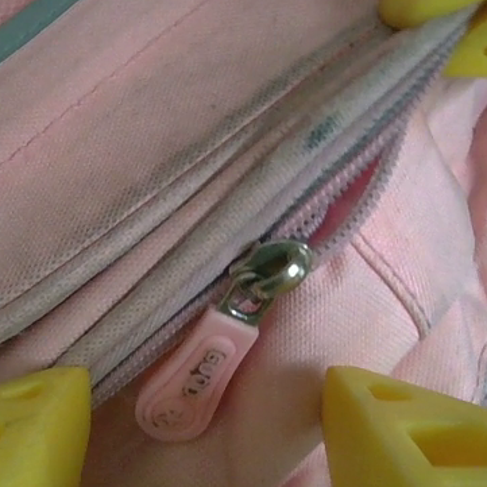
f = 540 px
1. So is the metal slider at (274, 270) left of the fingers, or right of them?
right
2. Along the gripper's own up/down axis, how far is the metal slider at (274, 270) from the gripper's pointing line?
up by 25mm
